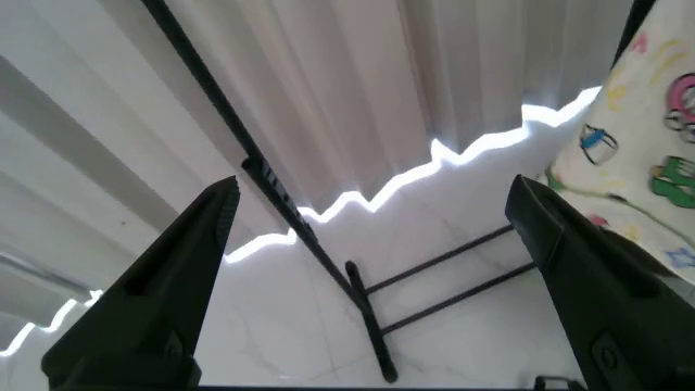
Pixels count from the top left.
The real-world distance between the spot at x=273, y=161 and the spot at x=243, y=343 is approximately 608 millimetres.
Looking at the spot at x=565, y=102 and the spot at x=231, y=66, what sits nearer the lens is the spot at x=231, y=66.
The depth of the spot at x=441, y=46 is 1030 millimetres.
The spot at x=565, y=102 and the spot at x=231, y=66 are 1193 millimetres apart.
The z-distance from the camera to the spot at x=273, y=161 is 1169 millimetres.
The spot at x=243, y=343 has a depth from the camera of 1149 millimetres.
